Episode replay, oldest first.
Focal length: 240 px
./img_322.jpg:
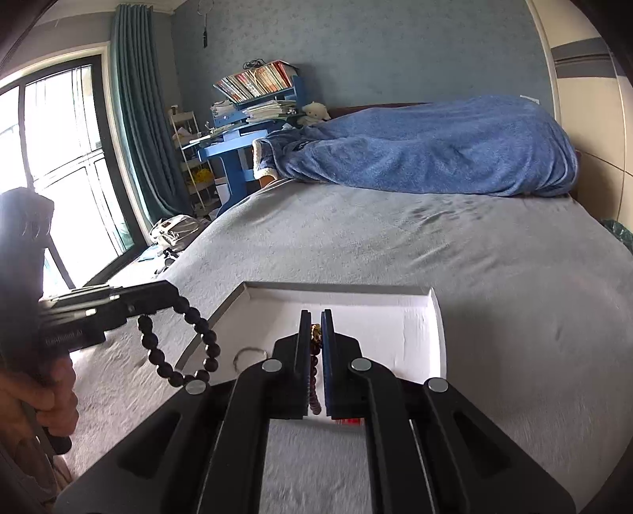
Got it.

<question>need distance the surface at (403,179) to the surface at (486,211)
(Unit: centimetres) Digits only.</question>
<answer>35.1</answer>
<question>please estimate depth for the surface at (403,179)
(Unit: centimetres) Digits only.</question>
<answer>81.8</answer>
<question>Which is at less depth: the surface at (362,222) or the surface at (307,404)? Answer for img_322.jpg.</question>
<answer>surface at (307,404)</answer>
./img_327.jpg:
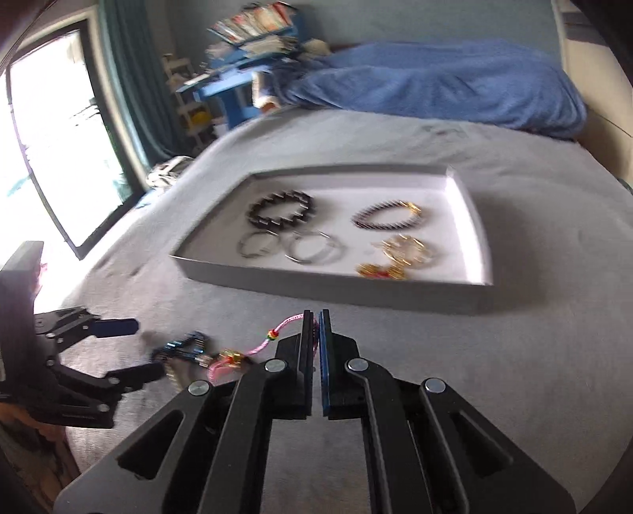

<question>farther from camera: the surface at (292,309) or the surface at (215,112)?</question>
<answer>surface at (215,112)</answer>
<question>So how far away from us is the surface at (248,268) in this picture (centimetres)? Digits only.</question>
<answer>19.1</answer>
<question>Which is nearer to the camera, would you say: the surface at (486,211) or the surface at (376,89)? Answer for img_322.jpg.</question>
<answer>surface at (486,211)</answer>
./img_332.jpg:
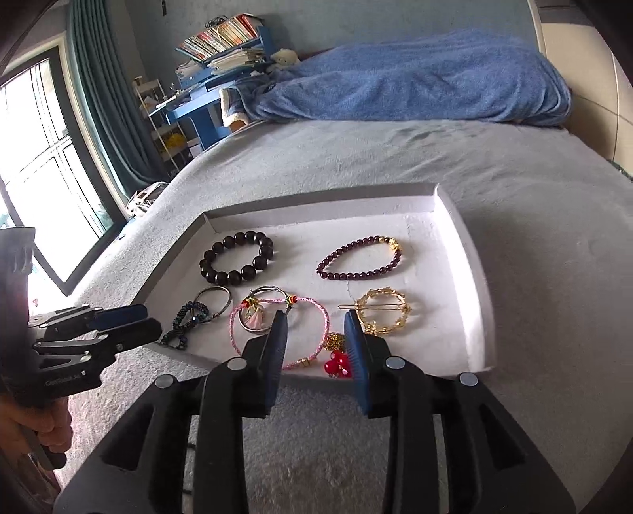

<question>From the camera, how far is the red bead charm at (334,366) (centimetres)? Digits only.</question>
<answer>14.4</answer>
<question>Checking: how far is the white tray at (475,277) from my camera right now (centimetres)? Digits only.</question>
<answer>13.6</answer>
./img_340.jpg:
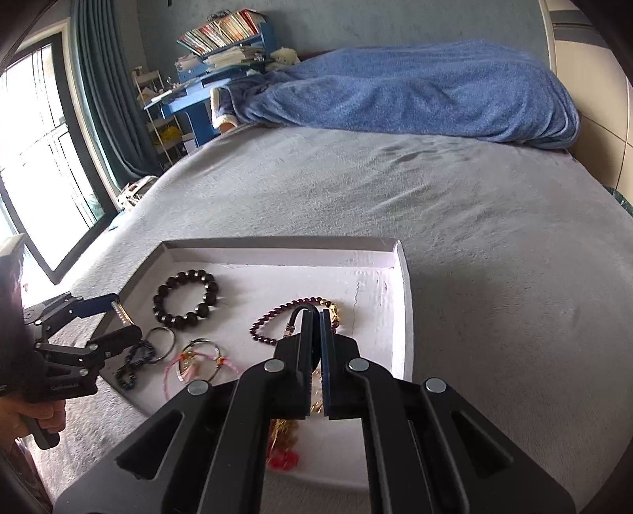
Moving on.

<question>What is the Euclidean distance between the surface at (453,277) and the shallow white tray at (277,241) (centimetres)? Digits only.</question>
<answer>17.7</answer>
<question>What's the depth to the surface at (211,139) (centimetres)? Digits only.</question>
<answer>165.5</answer>
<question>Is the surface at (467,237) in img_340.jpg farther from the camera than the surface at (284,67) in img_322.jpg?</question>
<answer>No</answer>
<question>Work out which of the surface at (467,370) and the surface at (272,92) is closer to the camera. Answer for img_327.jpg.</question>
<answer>surface at (467,370)</answer>
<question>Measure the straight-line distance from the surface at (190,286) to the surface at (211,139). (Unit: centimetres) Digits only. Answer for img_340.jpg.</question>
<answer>183.9</answer>
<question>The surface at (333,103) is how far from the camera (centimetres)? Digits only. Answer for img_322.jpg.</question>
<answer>146.9</answer>
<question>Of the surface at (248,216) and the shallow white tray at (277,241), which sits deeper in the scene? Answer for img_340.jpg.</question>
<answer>surface at (248,216)</answer>
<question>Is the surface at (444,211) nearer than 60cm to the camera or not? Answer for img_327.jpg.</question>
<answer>Yes</answer>
